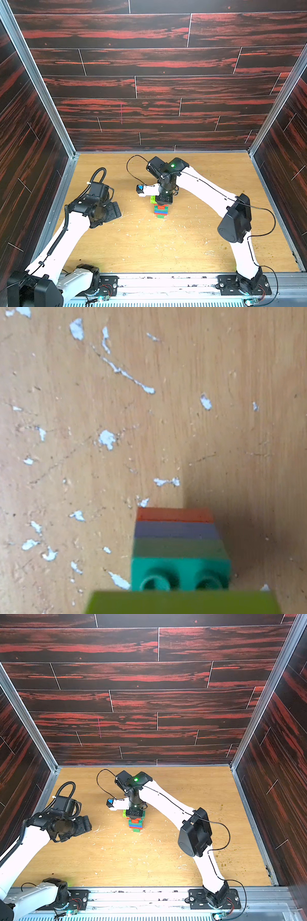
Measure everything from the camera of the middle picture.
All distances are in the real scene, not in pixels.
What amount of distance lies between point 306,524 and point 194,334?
111 mm

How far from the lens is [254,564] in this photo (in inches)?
9.12

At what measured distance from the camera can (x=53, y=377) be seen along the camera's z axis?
218mm

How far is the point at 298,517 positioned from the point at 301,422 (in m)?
0.05

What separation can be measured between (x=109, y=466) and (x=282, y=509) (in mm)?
95

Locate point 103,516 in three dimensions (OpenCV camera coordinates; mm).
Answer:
(-26, 29, 227)

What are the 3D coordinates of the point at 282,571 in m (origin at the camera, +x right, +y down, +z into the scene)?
(0.073, 0.059, 0.233)

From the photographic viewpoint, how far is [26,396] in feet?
0.72

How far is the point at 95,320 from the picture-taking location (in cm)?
21.4

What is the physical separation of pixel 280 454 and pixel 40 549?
13.6 cm

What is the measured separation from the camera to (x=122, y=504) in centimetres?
22.7

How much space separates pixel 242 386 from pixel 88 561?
11.8cm

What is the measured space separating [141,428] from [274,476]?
0.07 m

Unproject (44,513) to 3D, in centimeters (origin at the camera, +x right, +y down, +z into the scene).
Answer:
(-5.7, 2.7, 22.7)

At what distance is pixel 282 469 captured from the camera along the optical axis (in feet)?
0.74

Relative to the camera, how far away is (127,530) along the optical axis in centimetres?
22.9

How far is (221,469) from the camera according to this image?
22.4cm

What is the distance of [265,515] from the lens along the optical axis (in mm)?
228
